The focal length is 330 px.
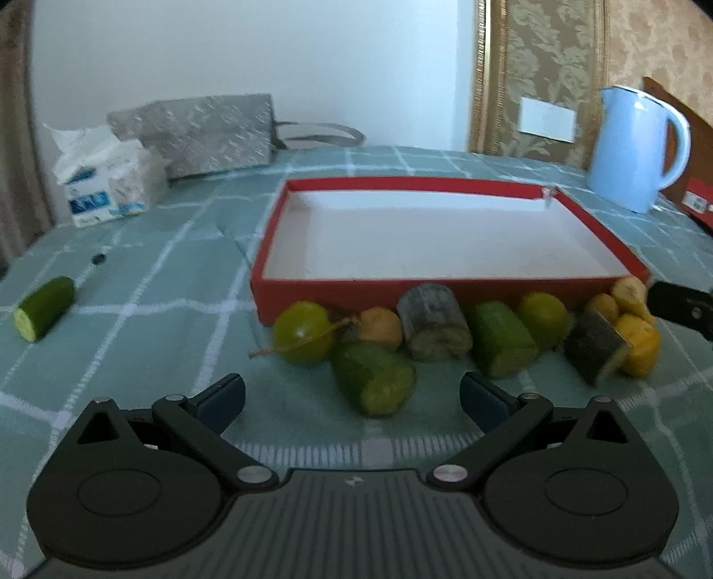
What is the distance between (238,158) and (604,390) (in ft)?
1.710

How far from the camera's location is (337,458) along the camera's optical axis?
5.22 inches

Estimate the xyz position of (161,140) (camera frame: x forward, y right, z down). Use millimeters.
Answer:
(414, -300, -243)

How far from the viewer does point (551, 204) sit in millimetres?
341

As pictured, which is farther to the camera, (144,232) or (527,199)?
(527,199)

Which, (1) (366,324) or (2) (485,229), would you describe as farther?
(2) (485,229)

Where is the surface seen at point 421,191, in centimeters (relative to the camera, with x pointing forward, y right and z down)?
(35.0, 7.4, -11.5)

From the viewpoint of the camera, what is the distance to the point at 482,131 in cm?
64.9

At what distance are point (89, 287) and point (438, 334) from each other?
29.4 cm

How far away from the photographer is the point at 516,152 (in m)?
0.689

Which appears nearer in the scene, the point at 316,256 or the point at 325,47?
the point at 316,256

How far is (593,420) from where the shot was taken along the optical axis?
0.069 m

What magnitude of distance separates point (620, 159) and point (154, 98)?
1.031m

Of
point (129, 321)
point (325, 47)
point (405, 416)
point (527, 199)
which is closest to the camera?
point (405, 416)

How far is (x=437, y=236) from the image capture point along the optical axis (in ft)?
0.965

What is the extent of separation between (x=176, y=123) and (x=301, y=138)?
25.6cm

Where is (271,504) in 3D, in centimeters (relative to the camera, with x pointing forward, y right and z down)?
(5.1, -1.5, 3.8)

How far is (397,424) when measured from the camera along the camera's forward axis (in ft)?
0.480

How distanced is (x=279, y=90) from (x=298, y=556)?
2.702 ft

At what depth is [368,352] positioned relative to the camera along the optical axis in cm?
15.1

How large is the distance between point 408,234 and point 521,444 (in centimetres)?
24.4

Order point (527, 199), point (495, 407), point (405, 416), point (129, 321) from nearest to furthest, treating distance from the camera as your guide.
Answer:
1. point (495, 407)
2. point (405, 416)
3. point (129, 321)
4. point (527, 199)

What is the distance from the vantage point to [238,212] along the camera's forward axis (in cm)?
34.5
